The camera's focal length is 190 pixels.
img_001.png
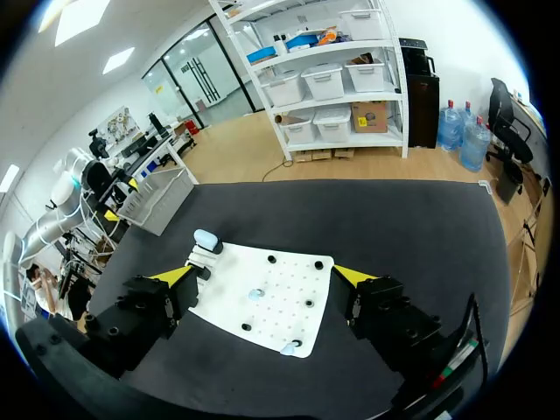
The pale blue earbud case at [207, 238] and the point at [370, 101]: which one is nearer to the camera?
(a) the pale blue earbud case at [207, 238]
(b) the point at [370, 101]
a
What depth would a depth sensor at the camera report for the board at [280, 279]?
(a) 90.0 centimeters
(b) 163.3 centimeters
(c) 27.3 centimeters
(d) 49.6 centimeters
c
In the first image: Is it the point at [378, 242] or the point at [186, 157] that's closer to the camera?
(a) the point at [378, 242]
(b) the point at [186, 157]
a
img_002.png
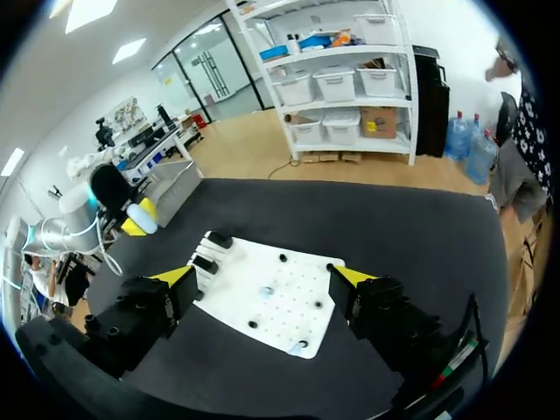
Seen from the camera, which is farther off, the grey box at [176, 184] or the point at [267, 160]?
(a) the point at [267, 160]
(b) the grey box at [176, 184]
a
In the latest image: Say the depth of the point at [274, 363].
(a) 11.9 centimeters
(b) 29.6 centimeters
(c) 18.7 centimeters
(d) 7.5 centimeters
c
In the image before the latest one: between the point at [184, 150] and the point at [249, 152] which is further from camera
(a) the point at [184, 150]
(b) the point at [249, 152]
a
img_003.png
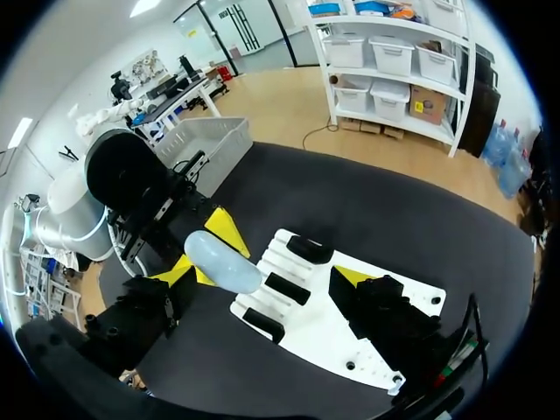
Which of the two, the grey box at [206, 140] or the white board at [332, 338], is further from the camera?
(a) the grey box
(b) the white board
a
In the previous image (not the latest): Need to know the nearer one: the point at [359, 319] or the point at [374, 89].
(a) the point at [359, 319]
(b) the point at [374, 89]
a
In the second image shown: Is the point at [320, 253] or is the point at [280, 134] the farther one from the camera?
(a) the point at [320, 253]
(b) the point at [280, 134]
b
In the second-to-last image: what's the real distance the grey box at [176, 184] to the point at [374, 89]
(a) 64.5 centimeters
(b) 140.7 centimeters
b
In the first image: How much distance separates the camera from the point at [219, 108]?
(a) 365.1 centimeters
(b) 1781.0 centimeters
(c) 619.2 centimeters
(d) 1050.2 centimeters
a
